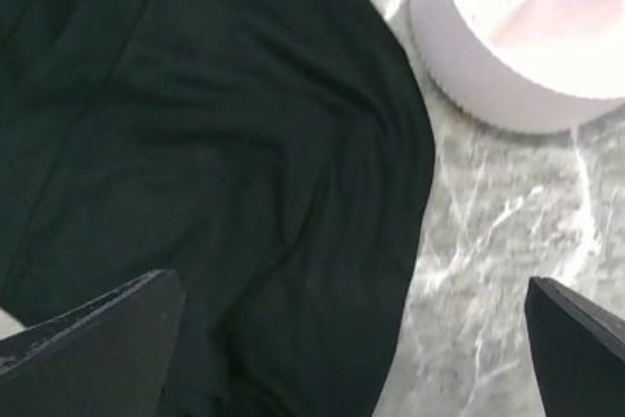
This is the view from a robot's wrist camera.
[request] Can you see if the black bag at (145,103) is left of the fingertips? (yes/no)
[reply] Yes
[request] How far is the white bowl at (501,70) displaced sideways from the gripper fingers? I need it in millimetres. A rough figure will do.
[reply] Right: 64 mm
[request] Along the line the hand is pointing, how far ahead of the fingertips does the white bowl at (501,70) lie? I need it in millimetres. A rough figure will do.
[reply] 159 mm
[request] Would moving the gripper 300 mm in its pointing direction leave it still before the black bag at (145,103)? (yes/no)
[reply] No
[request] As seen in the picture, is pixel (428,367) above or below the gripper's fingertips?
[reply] Below
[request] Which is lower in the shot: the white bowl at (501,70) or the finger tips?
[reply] The finger tips
